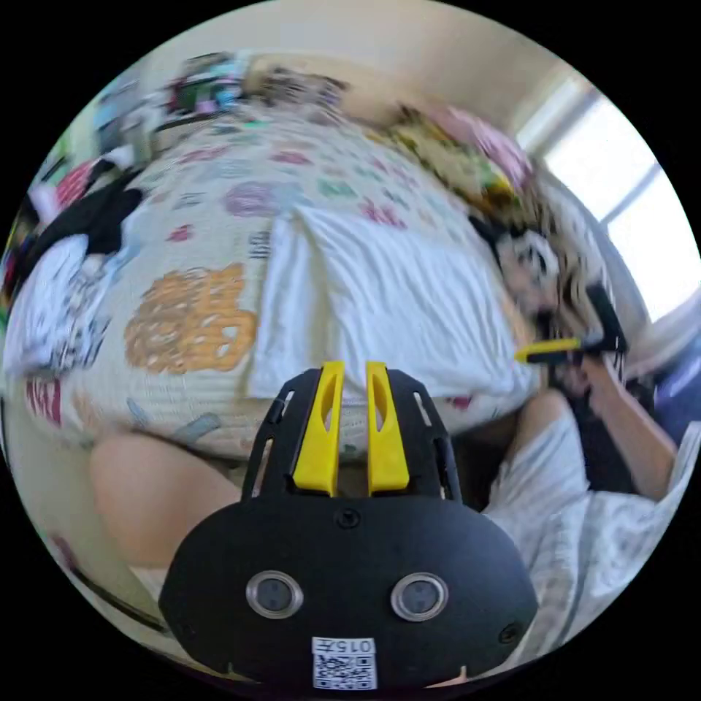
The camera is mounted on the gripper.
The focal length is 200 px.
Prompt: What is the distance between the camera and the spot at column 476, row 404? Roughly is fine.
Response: 35 centimeters

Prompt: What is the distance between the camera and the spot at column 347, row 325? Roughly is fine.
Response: 27 centimeters

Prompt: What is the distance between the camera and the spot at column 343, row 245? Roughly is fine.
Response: 30 centimeters

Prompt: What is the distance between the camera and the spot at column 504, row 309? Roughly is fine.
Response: 47 centimeters

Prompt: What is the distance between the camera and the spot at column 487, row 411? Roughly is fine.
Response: 37 centimeters

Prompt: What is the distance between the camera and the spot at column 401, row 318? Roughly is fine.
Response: 32 centimeters

